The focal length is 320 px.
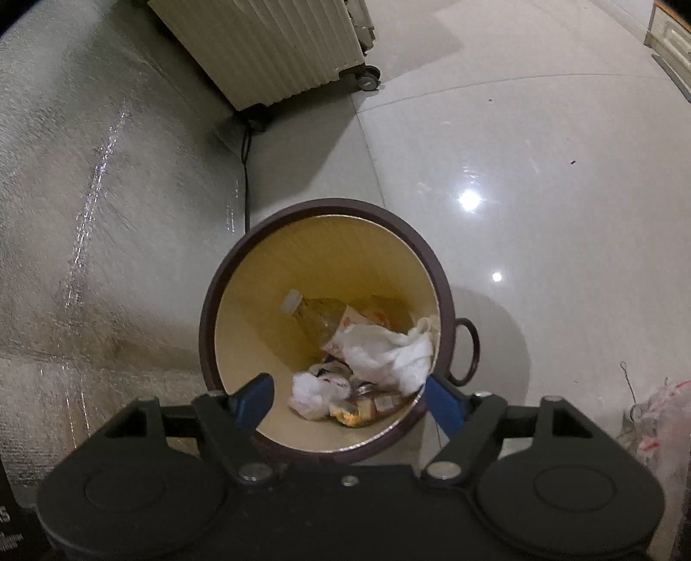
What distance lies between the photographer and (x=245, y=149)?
0.699 m

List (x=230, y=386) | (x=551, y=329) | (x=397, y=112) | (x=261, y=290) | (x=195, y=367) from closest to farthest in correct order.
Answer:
1. (x=230, y=386)
2. (x=261, y=290)
3. (x=195, y=367)
4. (x=551, y=329)
5. (x=397, y=112)

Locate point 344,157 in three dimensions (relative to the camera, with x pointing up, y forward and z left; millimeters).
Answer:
(304, 637, 18)

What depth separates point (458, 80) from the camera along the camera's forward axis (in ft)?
2.026

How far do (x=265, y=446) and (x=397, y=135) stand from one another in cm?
62.3

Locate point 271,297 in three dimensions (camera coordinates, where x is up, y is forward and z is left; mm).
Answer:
(3, 383, 99)

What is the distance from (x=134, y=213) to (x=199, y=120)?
312mm

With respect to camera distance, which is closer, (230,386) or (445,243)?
(230,386)

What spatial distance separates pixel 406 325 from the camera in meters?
0.492

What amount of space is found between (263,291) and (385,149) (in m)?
0.429

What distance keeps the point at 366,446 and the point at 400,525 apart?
0.216m

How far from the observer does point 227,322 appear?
0.332m

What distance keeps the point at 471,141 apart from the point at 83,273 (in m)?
0.679

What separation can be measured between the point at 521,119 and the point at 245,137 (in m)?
0.656

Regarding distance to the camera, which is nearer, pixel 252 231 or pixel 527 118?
pixel 252 231

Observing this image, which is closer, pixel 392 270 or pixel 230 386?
pixel 230 386

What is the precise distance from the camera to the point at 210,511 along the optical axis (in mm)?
42

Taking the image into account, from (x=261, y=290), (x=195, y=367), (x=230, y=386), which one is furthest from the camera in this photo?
(x=195, y=367)

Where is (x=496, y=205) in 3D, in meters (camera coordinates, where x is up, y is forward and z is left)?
(0.170, 0.520, -0.258)

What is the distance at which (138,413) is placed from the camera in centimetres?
7.4

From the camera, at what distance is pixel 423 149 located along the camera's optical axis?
590mm

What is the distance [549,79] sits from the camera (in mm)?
550

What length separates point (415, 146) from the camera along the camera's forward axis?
0.598m
